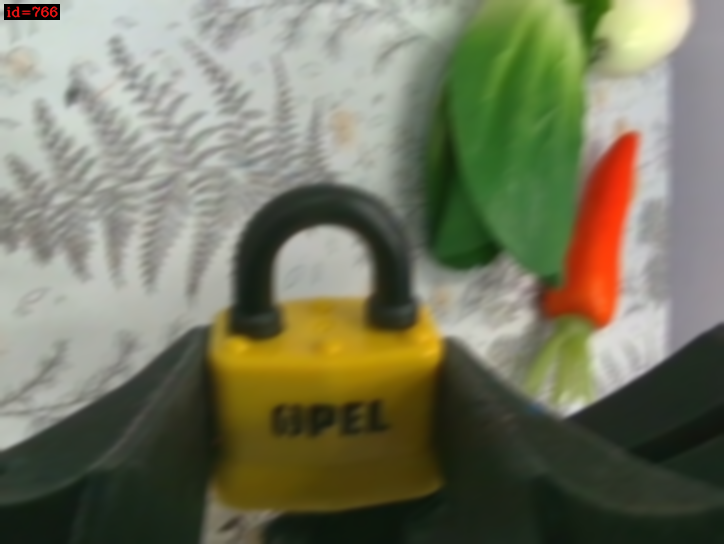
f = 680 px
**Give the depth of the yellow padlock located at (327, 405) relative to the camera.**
12.4 cm.

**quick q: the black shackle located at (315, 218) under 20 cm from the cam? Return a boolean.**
true

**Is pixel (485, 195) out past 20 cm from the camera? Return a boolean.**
true

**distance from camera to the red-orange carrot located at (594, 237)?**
It's about 41.9 cm away.

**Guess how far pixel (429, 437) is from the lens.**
Approximately 13.1 cm.

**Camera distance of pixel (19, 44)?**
About 21.5 cm from the camera.

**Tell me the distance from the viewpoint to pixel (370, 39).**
32.6 cm or so.

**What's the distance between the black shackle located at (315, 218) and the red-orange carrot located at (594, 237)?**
33.6 cm

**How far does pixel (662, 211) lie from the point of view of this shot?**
About 56.1 cm.

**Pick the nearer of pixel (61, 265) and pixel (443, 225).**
Looks like pixel (61, 265).

